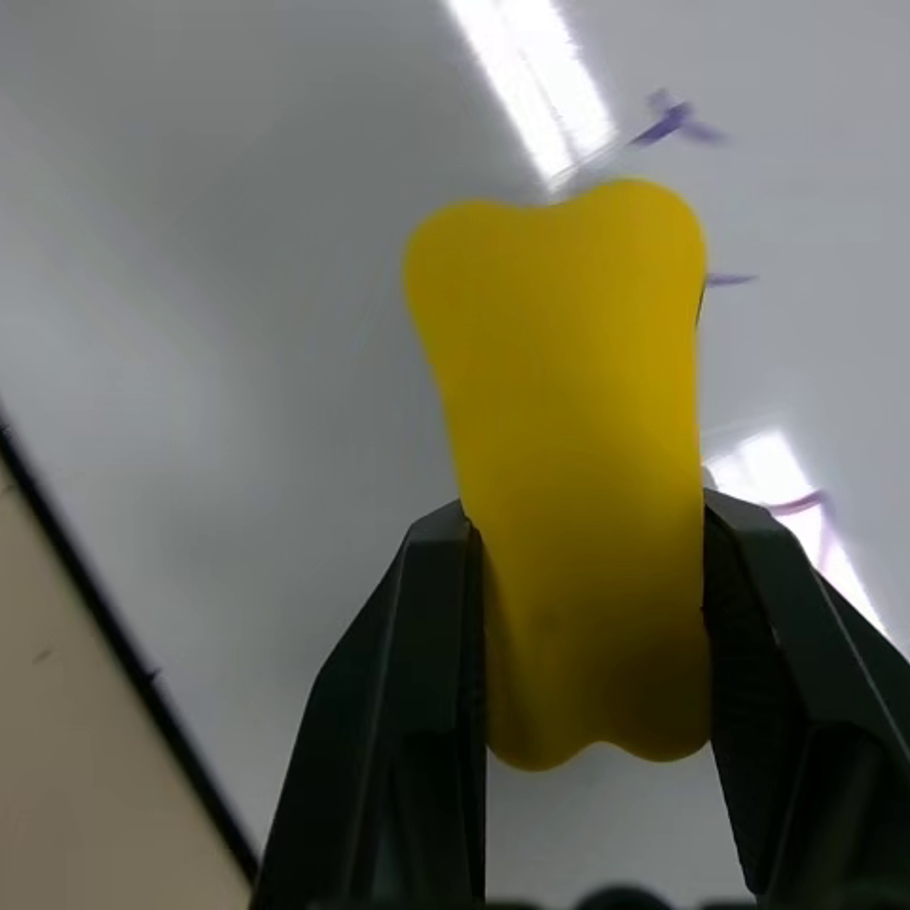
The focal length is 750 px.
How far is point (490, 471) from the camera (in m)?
0.081
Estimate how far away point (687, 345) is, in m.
0.082
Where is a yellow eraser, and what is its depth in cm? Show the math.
Position in the image: (552, 311)
Opposite edges: (551, 205), (590, 742)
Size in pixels = sqrt((590 - 551)^2 + (742 - 205)^2) = 538 px
Physical size ≈ 5.9 cm
Depth = focal length * physical size / size in pixels = 750 * 5.9 / 538 = 8.2 cm
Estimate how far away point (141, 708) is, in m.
0.118
